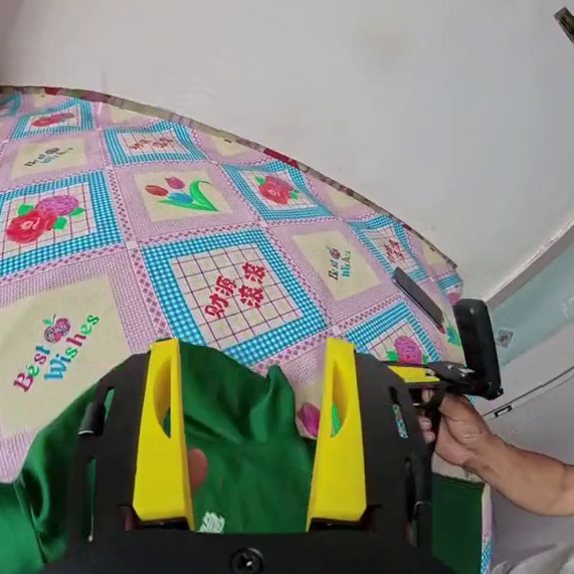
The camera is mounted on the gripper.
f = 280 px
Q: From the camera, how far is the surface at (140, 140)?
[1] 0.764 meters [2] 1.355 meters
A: 1
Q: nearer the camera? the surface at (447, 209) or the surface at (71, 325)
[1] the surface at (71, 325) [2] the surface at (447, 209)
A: 1
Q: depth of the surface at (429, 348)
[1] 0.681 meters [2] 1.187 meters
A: 1
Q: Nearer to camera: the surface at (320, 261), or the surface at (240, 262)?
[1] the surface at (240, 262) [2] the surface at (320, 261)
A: 1
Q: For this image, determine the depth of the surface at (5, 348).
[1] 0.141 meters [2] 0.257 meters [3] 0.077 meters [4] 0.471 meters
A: 2
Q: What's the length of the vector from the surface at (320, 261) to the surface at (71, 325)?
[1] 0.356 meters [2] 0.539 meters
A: 2
